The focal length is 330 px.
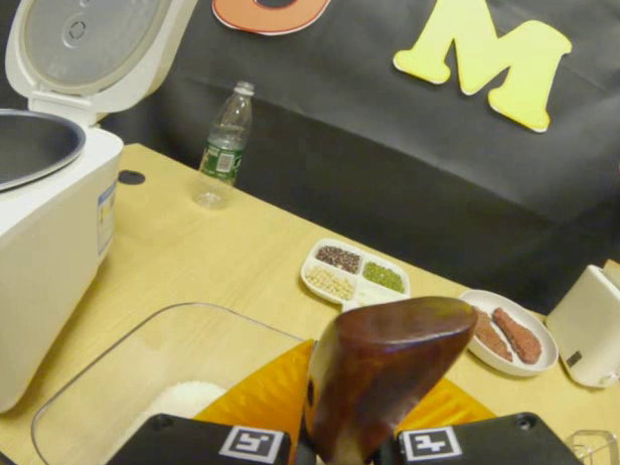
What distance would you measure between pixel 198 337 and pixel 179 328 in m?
0.021

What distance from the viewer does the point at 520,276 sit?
638mm

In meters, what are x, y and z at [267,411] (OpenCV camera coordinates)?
(-0.016, 0.067, 0.092)

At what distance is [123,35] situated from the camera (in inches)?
8.37

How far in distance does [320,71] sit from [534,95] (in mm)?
467

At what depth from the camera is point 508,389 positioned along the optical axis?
0.308 meters

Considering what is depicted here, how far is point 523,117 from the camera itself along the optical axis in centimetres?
53.1

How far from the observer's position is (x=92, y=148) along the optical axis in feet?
0.738

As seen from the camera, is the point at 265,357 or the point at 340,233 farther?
the point at 340,233

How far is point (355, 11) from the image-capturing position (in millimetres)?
519

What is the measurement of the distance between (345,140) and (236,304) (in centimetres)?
43.8

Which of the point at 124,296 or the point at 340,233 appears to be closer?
the point at 124,296

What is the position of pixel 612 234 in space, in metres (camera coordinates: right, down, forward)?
(0.745, 0.018, 0.540)

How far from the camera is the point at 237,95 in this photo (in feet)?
1.433

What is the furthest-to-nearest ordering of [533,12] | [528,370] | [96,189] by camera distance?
[533,12] > [528,370] > [96,189]

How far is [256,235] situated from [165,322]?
0.811 feet

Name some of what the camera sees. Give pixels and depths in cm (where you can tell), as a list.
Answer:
- clear container [97,407]
- water bottle [223,145]
- dark wooden spoon [385,369]: 5.8 cm

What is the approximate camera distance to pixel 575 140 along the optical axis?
0.509 metres
